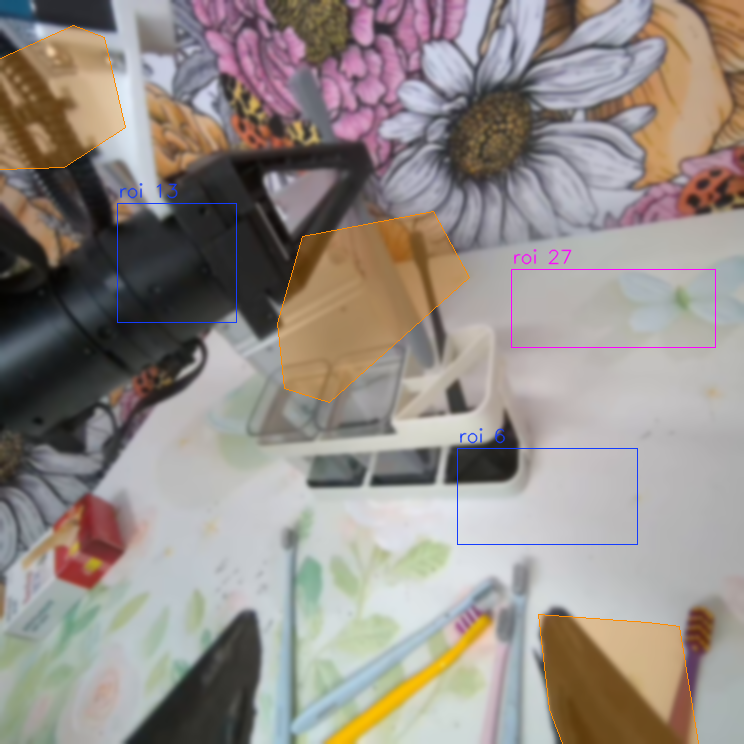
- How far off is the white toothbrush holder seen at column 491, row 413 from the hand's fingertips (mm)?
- 202 mm.
